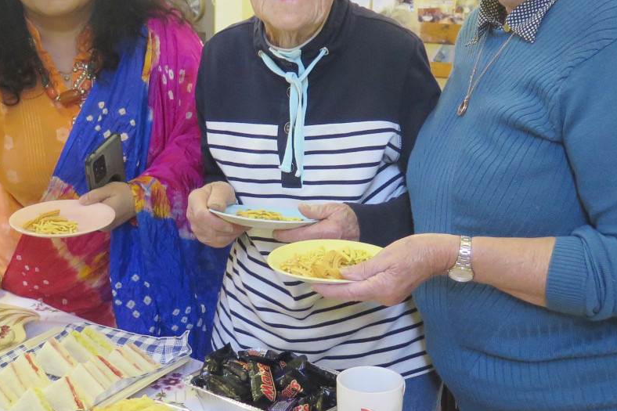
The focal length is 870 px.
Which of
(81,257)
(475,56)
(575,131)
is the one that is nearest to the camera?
(575,131)

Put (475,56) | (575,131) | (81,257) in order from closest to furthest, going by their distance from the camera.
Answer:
(575,131), (475,56), (81,257)

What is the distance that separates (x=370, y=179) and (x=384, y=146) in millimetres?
72

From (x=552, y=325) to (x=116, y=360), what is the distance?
0.77 m

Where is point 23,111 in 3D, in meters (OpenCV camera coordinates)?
(-0.69, -0.23, 2.06)

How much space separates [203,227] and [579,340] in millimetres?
704

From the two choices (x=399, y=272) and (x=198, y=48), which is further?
(x=198, y=48)

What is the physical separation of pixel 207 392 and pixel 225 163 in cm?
54

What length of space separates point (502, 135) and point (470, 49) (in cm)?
27

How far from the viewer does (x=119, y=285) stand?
2.03 m

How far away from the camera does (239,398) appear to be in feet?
4.65

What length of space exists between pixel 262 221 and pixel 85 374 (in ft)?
1.37

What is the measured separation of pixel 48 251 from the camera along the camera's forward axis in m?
2.04

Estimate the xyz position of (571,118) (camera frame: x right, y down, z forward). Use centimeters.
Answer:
(37, -12, 125)

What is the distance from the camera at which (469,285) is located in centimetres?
143

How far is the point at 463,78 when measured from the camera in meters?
1.52

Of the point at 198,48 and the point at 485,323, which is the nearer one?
the point at 485,323

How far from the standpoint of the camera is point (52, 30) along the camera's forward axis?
210cm

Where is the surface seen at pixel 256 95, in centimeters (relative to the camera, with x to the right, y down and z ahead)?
(-11, -22, 175)

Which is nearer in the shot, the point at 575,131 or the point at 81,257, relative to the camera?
the point at 575,131

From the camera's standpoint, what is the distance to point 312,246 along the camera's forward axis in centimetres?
150

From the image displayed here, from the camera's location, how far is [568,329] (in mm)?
1350

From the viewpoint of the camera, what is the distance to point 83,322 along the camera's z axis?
1876 millimetres
